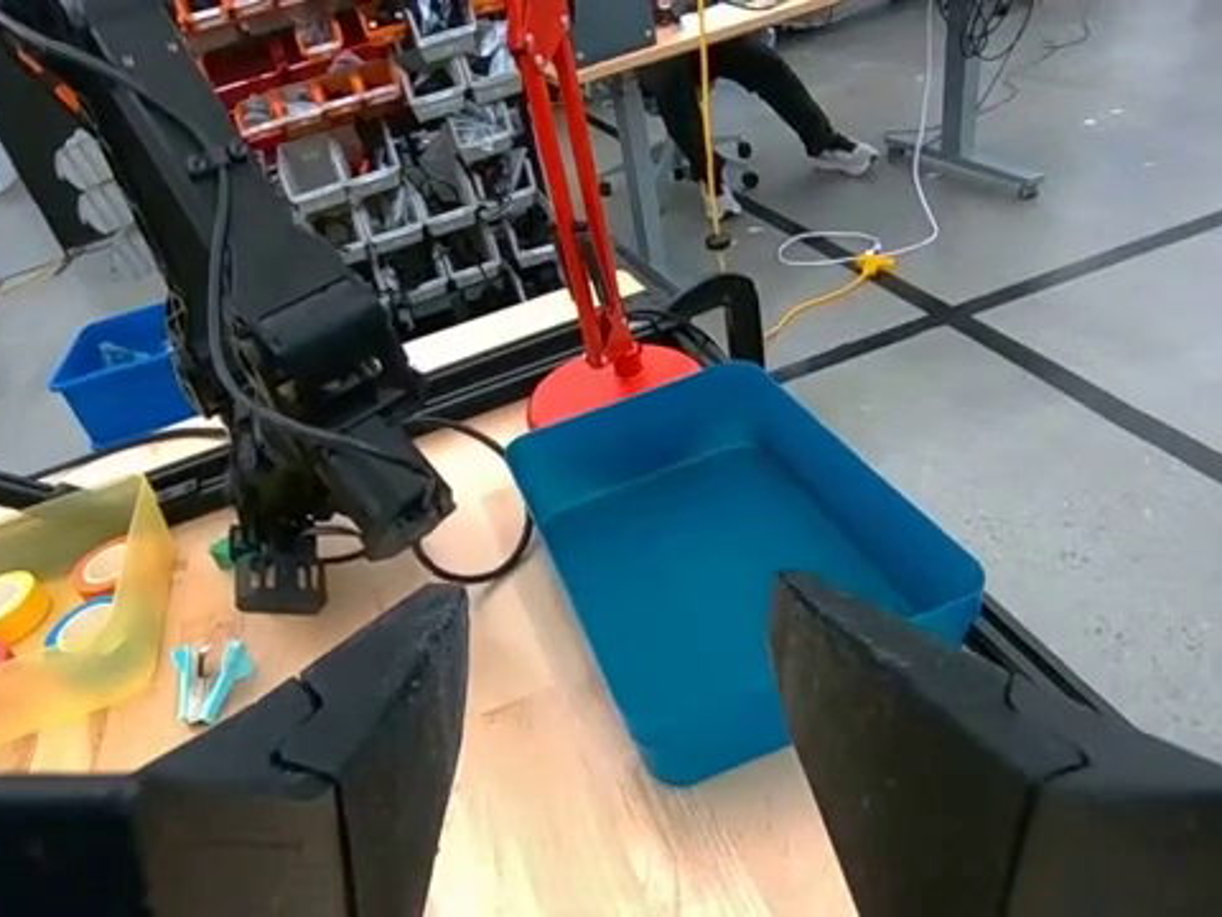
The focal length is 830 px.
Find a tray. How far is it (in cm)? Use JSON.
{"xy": [696, 487], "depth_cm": 58.5}
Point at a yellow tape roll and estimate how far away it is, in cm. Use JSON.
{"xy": [1, 612], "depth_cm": 60.7}
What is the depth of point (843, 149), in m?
3.212
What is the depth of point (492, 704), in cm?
47.6
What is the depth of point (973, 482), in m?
1.699
